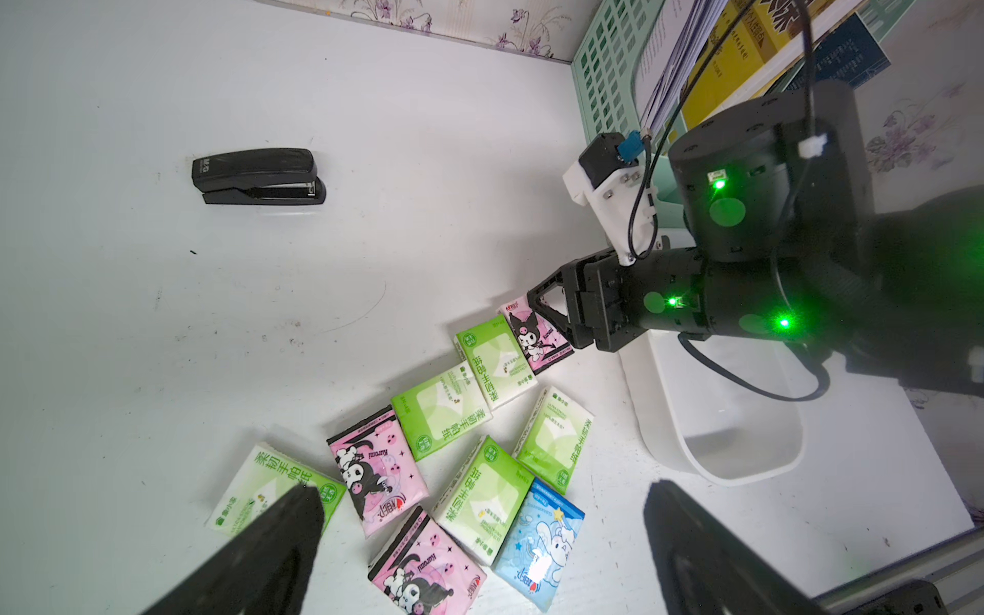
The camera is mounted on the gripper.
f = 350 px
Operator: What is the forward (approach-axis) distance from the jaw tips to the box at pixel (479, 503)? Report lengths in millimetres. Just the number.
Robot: 116
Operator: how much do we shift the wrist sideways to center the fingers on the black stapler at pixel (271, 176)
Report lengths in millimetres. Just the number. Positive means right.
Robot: -195
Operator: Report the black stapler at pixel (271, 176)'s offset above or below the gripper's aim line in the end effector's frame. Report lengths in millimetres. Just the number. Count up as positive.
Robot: 43
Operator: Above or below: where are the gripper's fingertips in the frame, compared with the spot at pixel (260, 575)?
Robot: Above.
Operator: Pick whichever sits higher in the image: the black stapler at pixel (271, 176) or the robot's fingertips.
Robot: The black stapler at pixel (271, 176).
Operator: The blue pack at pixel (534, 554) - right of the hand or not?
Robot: Yes.
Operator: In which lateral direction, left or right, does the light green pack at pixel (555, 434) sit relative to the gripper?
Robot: right
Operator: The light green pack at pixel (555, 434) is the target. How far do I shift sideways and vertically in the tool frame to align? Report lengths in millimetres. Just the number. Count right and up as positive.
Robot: 63, -150
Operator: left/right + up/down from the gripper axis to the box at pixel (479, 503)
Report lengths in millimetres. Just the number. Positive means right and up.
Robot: -4, -169
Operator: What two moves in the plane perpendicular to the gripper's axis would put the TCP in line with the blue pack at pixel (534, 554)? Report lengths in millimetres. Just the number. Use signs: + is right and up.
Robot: 39, -201
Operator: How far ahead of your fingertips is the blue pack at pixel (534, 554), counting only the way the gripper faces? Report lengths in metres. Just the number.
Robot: 0.097
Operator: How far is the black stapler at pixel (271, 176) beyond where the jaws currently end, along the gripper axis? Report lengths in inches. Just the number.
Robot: 10.6
